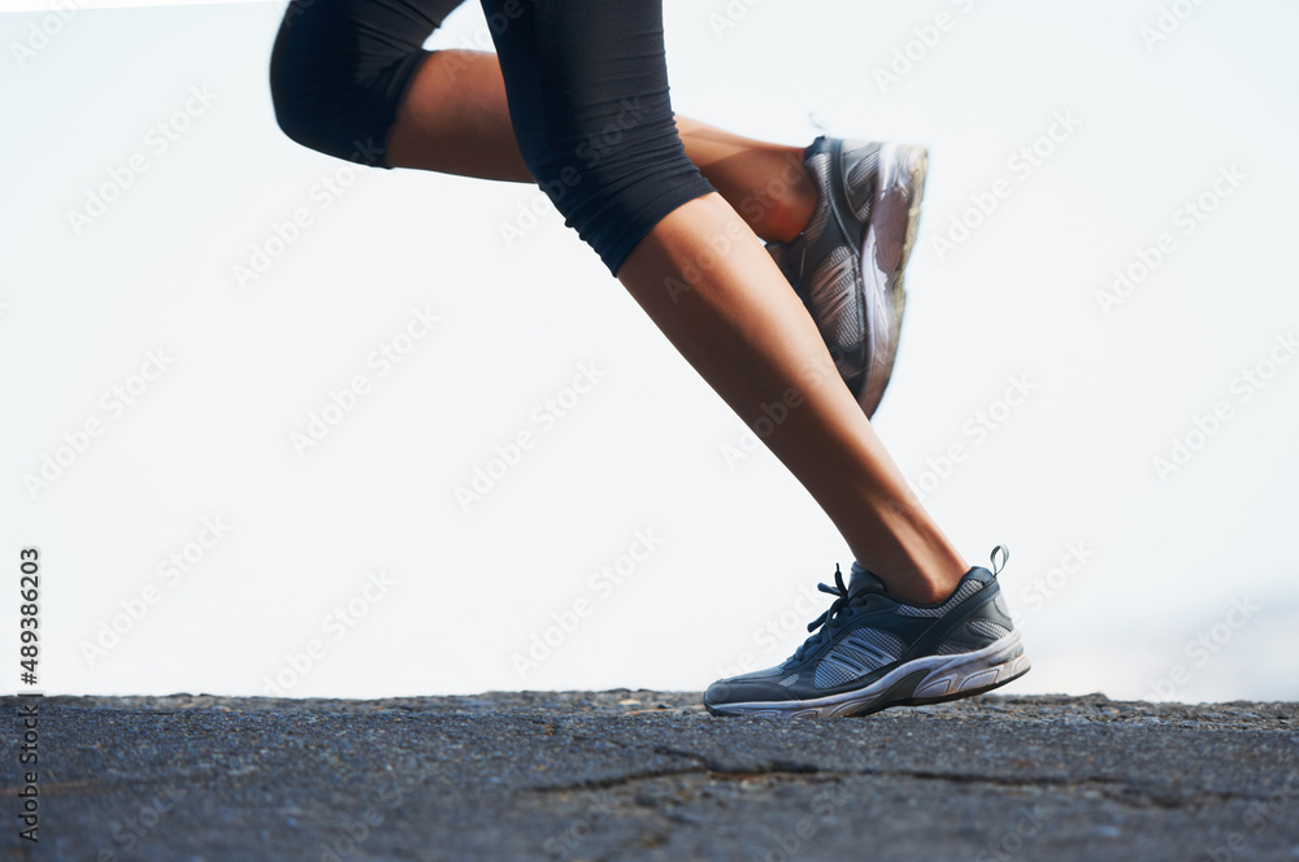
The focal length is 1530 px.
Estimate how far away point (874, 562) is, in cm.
123.7
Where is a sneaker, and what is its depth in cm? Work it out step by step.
Pixel: (886, 652)
Opposite edges: (704, 701), (1008, 621)
Span in the image = sqrt((1008 - 704)^2 + (701 - 621)^2) = 314 px
True span ≈ 25.6 cm
Distance from the camera = focal length * true span / span in the image = 1530 * 25.6 / 314 = 124.7 cm
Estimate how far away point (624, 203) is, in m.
1.14
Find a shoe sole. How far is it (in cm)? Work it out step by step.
Pixel: (906, 686)
Opposite edges: (713, 714), (1028, 660)
Span in the image = sqrt((1028 - 713)^2 + (714 - 660)^2) = 320 px
True span ≈ 25.9 cm
Distance from the camera = focal length * true span / span in the image = 1530 * 25.9 / 320 = 123.8 cm
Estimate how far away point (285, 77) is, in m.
1.40
